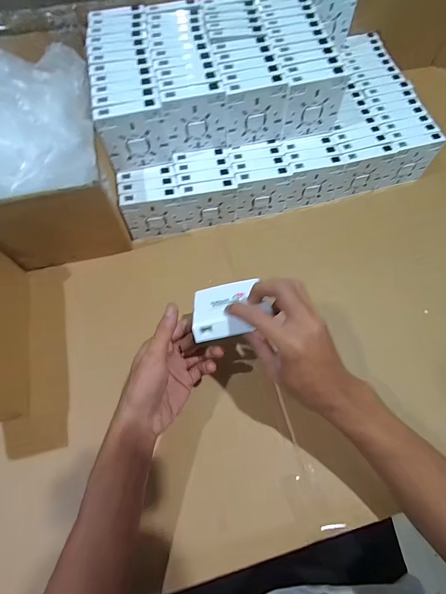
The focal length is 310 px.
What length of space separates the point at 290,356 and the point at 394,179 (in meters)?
0.446

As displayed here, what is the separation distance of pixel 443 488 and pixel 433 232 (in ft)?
1.355

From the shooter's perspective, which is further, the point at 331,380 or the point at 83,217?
the point at 83,217

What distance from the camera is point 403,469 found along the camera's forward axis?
11.38 inches

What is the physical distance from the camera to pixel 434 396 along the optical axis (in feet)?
1.750

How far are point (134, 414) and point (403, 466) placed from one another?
10.20 inches

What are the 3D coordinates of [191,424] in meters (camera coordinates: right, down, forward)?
(-0.040, 0.165, 0.400)

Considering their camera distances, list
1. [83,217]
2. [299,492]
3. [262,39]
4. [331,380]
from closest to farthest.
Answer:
[331,380] → [299,492] → [83,217] → [262,39]

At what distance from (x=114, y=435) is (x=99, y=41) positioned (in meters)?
0.526

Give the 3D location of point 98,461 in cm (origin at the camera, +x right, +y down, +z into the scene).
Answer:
(-11.9, 15.8, 29.6)

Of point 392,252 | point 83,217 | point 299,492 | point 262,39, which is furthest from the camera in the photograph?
point 392,252

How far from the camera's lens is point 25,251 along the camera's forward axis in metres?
0.453

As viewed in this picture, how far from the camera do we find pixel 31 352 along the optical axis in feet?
1.436

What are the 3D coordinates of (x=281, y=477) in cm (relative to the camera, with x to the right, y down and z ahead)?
(7.0, 21.7, 37.1)

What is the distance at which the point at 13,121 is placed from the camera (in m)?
0.431

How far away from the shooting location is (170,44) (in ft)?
1.446

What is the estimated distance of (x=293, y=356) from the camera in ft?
0.892

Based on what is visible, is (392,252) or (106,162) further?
(392,252)

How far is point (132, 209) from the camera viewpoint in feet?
1.482

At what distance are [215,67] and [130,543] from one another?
1.884ft

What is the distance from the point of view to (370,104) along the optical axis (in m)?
0.523

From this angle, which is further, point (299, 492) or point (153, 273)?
point (153, 273)

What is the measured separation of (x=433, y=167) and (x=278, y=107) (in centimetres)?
40.7
